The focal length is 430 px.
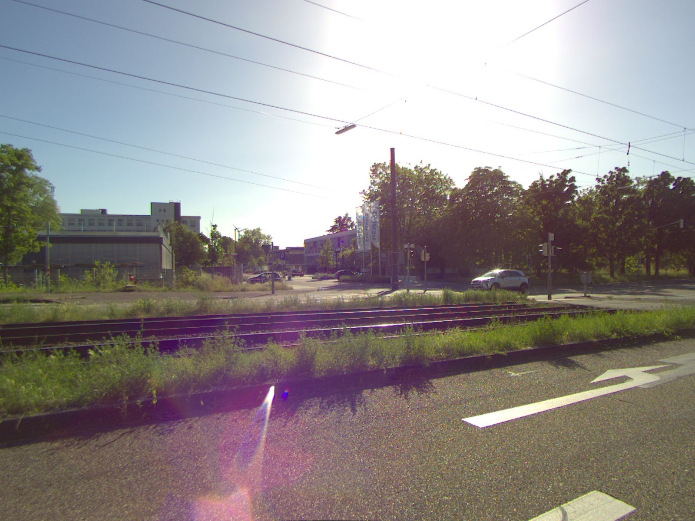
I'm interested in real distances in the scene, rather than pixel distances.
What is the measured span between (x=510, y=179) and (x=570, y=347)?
4474cm

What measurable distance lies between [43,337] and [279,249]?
2794 centimetres

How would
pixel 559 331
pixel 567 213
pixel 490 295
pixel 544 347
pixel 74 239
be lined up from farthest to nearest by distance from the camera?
pixel 567 213
pixel 74 239
pixel 490 295
pixel 559 331
pixel 544 347

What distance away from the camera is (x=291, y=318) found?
12.2 metres

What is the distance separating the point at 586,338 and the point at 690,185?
68.6 m

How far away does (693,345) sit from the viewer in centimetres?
850

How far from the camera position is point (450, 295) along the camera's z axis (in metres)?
18.1

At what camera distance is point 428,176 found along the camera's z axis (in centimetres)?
6168

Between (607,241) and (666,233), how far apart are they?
1126 centimetres

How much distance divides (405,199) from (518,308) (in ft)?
150

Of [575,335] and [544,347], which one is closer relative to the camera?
[544,347]

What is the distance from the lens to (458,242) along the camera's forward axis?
46584 mm

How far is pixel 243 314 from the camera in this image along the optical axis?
38.5ft

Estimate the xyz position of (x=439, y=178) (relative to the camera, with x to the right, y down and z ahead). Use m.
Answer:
(13.04, -11.26, 61.70)

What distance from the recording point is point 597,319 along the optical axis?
951 cm

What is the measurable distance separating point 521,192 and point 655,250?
27.6m

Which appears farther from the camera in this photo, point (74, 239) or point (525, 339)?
point (74, 239)

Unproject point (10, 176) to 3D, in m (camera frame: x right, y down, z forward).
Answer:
(-17.97, -4.31, 22.08)

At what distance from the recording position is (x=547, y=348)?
754cm

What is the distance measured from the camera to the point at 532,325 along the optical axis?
7873 mm

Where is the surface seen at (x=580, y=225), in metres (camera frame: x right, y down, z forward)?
(25.22, -3.65, 47.48)

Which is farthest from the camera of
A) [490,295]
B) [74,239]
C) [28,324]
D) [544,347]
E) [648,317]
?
[74,239]
